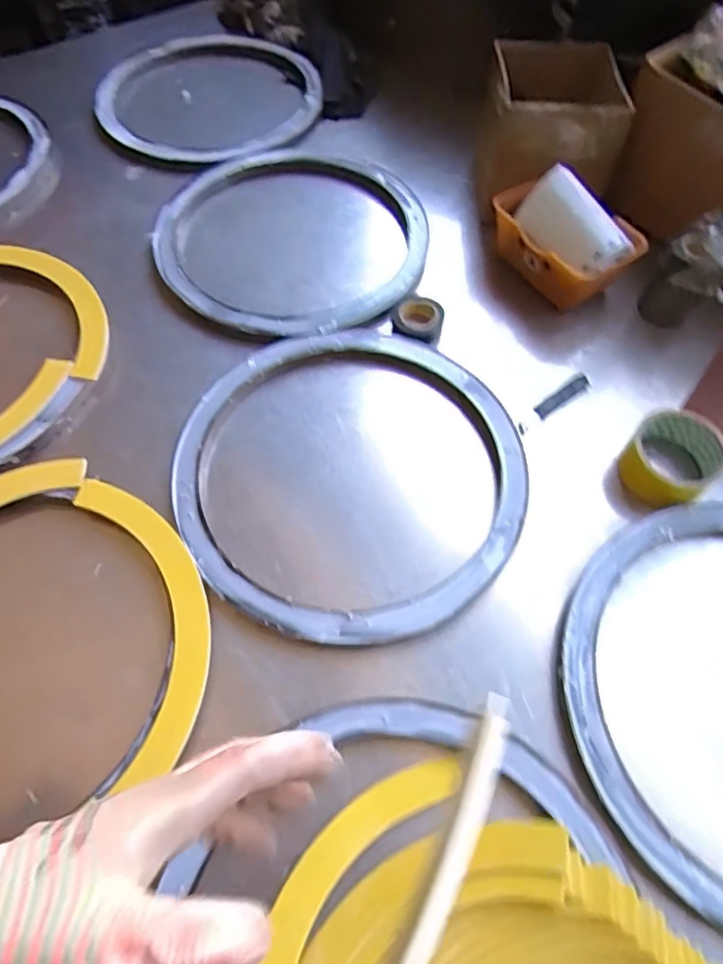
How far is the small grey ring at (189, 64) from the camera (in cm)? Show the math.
Edges: (93, 111), (322, 88)
Actual span ≈ 34.3 cm
Span in pixels = √((322 − 93)² + (111 − 88)²) = 230 px
Focal length ≈ 570 px
Depth = focal length × actual span ÷ span in pixels = 570 × 34.3 ÷ 230 = 85.0 cm
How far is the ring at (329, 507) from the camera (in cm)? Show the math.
Edges: (171, 488), (529, 488)
Actual span ≈ 35.0 cm
Span in pixels = 529 − 171 = 358 px
Depth = focal length × actual span ÷ span in pixels = 570 × 35.0 ÷ 358 = 55.7 cm
